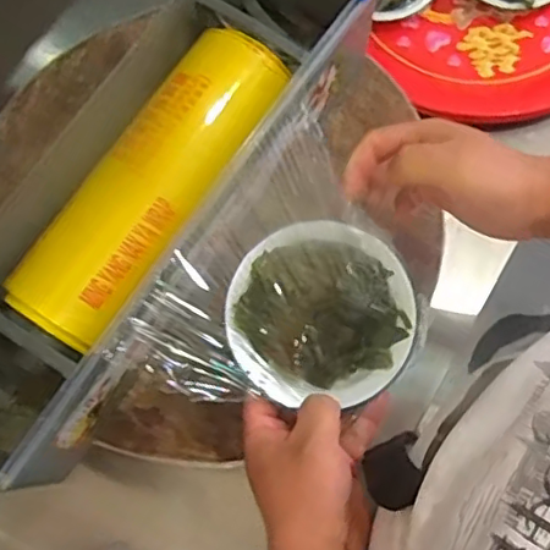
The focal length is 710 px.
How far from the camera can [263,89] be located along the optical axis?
0.56m

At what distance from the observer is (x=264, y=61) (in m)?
0.56

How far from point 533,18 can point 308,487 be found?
1.872 feet

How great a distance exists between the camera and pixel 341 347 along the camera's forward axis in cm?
49.0

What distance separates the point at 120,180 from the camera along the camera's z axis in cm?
55.0

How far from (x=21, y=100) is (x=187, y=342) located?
323 mm

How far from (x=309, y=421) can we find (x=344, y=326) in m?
0.07

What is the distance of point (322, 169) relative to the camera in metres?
0.52

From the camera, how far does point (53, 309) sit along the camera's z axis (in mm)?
522

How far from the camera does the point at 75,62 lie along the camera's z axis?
2.232ft

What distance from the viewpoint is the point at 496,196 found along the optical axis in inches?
17.39

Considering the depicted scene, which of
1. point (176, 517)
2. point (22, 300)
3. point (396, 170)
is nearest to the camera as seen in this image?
point (396, 170)

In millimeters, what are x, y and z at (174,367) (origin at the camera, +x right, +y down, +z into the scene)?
(-68, 63, 494)

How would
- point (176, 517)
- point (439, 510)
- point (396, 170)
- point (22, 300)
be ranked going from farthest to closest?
point (176, 517) → point (22, 300) → point (396, 170) → point (439, 510)

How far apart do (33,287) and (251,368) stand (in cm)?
17.0

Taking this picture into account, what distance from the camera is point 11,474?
47.3 centimetres

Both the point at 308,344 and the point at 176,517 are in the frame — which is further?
the point at 176,517

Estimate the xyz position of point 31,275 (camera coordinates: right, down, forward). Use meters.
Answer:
(-0.177, 0.001, 0.534)

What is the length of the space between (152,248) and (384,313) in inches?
7.04

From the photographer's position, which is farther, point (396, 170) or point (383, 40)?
point (383, 40)

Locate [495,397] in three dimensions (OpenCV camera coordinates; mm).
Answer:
(111, 62, 351)

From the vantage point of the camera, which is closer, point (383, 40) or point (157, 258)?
point (157, 258)

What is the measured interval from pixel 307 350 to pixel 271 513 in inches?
4.38
